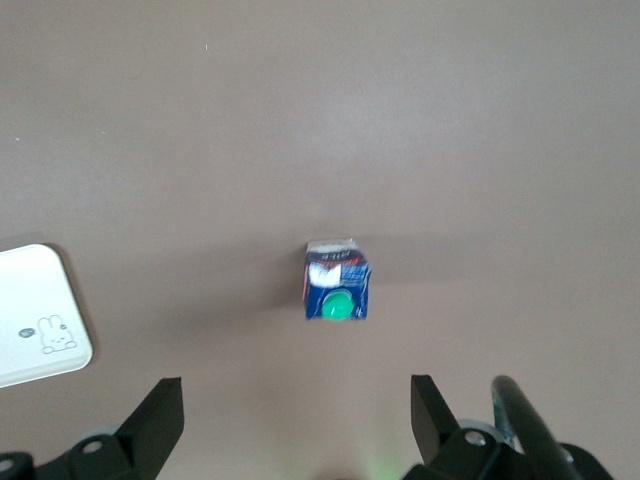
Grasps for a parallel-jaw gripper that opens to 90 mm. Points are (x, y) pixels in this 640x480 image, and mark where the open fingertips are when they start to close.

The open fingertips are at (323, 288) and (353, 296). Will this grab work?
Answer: No

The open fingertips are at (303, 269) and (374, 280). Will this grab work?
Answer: Yes

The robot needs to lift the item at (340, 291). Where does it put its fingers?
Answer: [[300, 285], [375, 285]]

